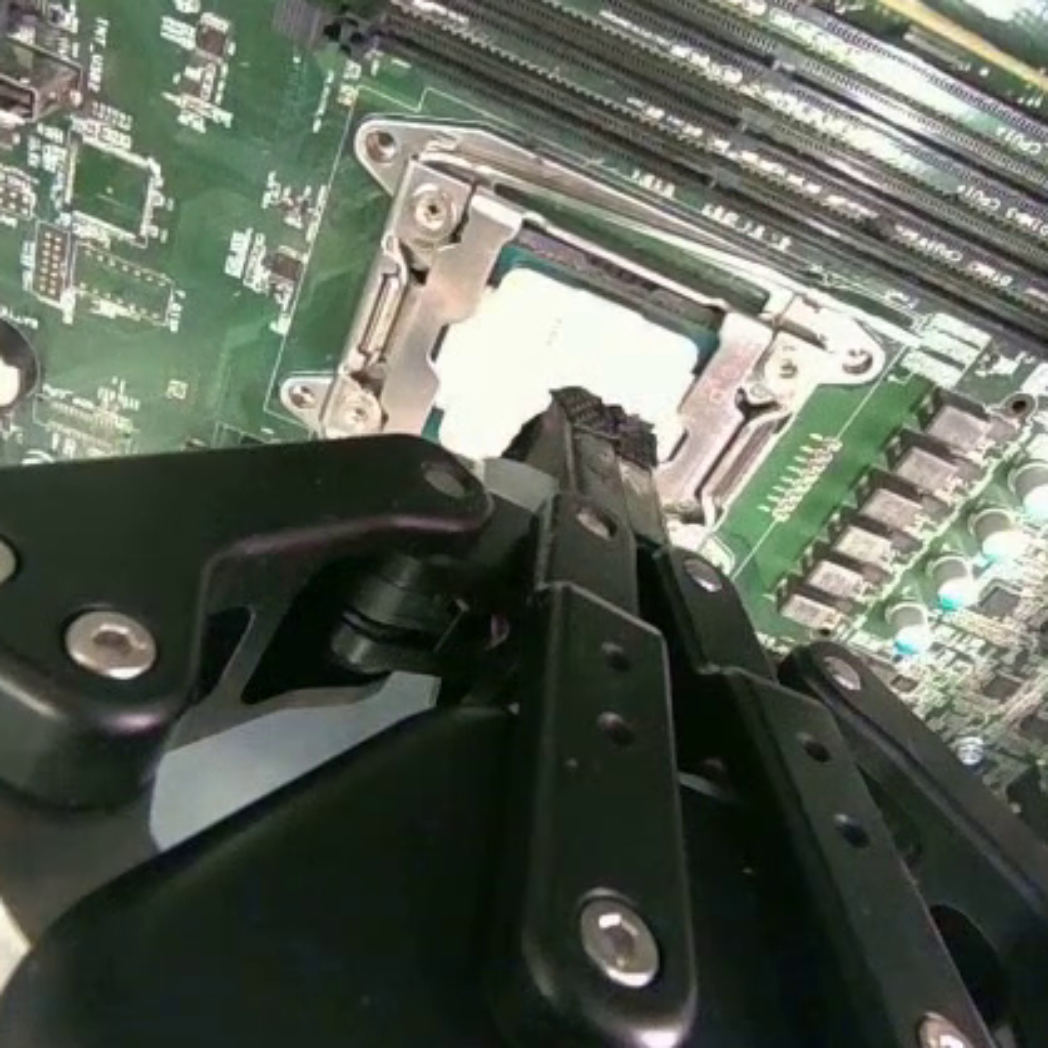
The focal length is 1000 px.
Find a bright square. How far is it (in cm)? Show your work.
Pixel: (560, 357)
Opposite edges: (434, 369), (698, 344)
Span in the image = sqrt((698 - 434)**2 + (369 - 344)**2) = 265 px
Actual span ~ 4.9 cm
Depth = focal length * actual span / span in the image = 1000 * 4.9 / 265 = 18.5 cm
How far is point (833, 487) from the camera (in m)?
0.201
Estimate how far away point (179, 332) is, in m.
0.201
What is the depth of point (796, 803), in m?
0.083
